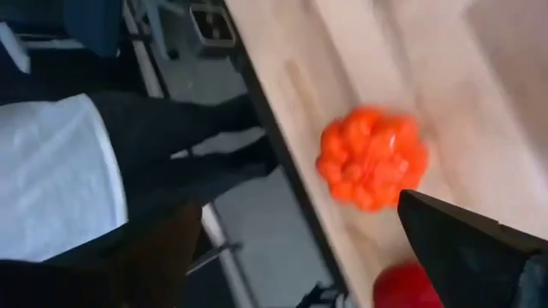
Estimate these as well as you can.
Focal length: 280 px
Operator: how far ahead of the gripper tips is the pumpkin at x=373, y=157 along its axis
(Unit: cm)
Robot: Approximately 8.1 centimetres.
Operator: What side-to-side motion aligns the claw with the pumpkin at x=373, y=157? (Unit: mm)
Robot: 54 millimetres to the right.
